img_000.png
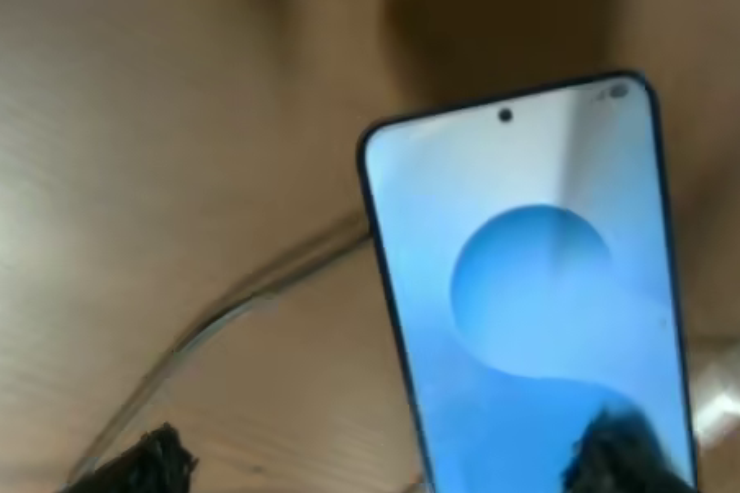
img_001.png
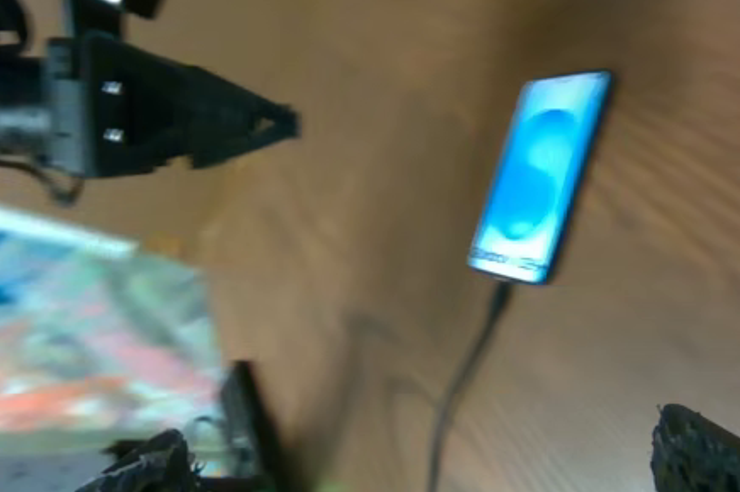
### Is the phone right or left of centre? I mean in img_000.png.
Right

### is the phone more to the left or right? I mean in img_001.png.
Right

